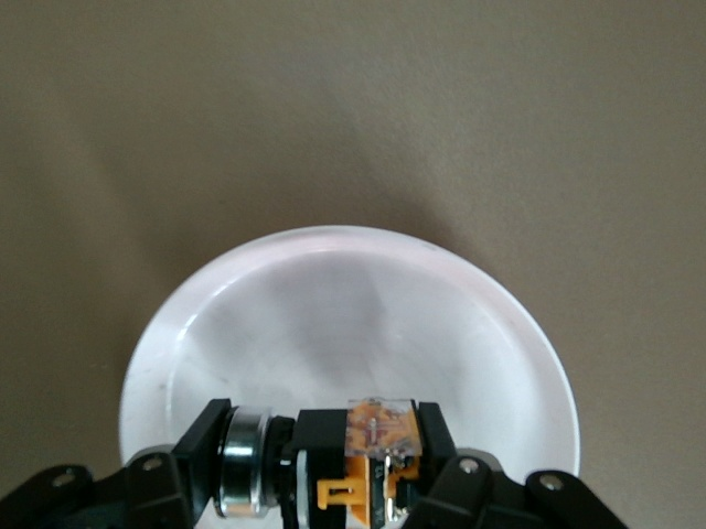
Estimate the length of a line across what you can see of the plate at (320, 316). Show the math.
Real size ~ 16.3 cm
Edges: (140, 338), (559, 360)
Apparent size = sqrt((559 - 140)**2 + (360 - 338)**2) = 420 px
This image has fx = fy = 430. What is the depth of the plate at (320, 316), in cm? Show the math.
Depth = focal length * real size / apparent size = 430 * 16.3 / 420 = 16.7 cm
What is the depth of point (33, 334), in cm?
19.6
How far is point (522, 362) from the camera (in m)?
0.17
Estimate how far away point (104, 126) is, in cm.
17.8
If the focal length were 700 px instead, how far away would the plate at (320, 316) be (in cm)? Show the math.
Depth = focal length * real size / apparent size = 700 * 16.3 / 420 = 27.2 cm
